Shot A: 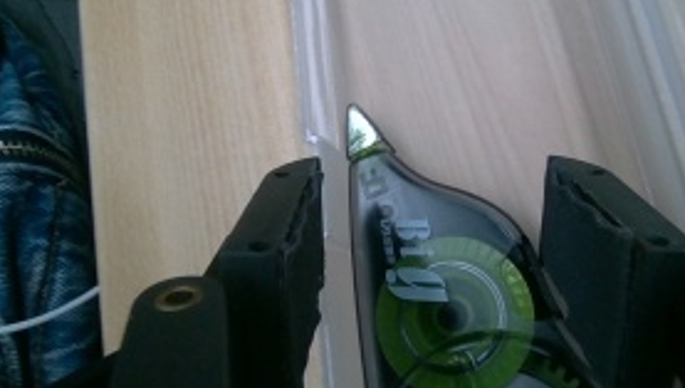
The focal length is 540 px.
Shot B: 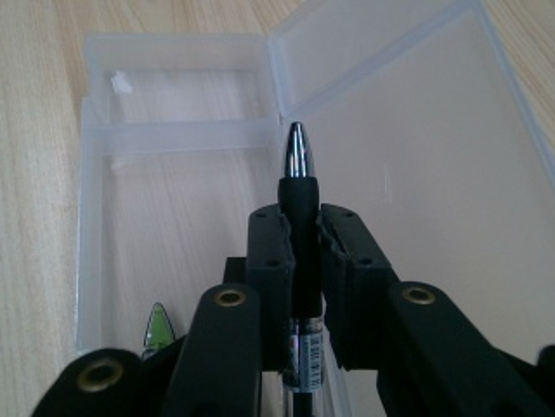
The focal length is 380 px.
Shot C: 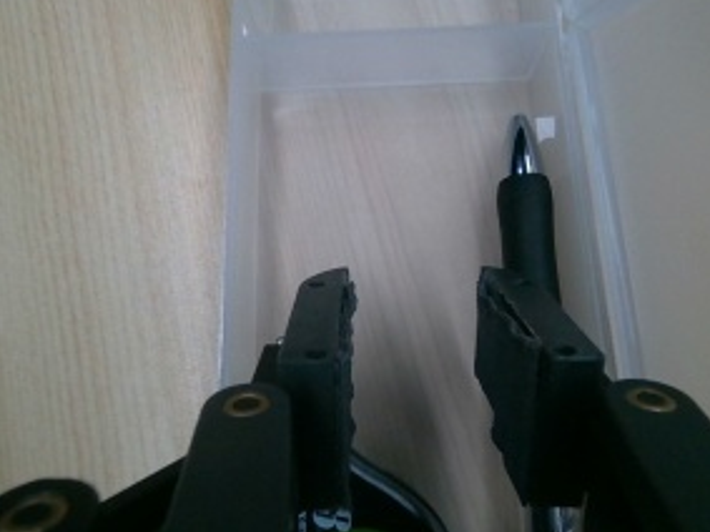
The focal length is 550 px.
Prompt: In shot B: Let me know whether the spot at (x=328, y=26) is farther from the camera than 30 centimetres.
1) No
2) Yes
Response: 1

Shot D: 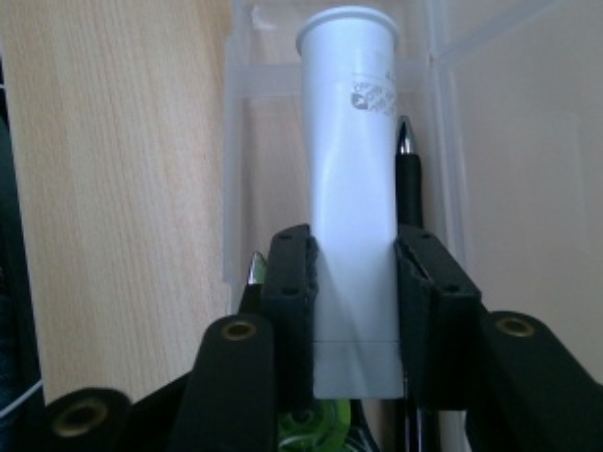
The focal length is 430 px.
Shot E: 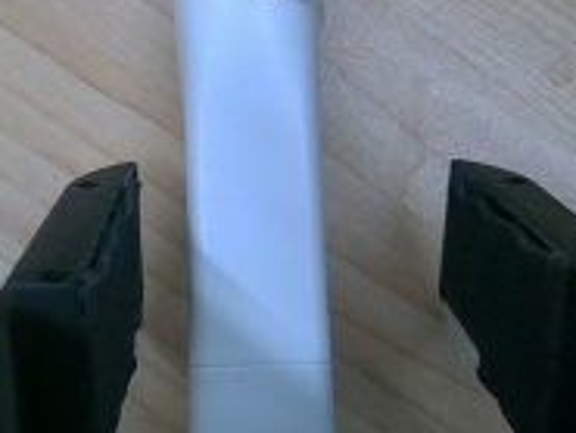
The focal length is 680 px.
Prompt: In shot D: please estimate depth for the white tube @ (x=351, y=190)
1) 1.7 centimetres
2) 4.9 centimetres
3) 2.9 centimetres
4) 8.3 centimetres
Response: 4

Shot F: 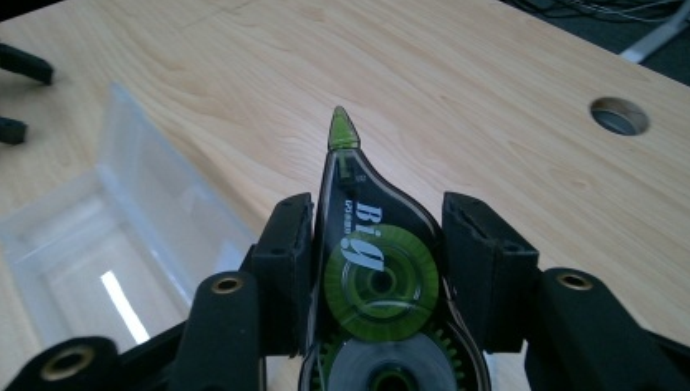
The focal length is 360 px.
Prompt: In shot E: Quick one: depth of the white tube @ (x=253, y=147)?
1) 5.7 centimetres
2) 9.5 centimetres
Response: 2

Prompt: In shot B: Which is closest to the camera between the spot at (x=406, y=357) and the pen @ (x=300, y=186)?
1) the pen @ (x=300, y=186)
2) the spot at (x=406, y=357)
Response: 2

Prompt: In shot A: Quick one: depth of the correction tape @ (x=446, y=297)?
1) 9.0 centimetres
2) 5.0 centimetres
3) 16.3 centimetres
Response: 1

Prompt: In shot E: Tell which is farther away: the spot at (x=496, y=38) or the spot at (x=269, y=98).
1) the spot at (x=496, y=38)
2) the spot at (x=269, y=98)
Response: 1

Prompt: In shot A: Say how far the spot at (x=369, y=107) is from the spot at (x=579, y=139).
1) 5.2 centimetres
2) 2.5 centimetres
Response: 1

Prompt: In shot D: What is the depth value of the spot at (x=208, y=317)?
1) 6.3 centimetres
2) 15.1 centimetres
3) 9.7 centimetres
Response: 2

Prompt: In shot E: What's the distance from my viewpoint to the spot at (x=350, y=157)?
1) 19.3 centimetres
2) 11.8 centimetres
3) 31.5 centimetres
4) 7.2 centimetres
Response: 2

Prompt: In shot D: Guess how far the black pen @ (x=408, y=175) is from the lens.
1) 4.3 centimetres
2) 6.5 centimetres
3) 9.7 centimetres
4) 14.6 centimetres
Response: 4

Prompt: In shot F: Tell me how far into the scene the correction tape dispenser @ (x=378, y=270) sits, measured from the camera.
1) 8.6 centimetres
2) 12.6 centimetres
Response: 1

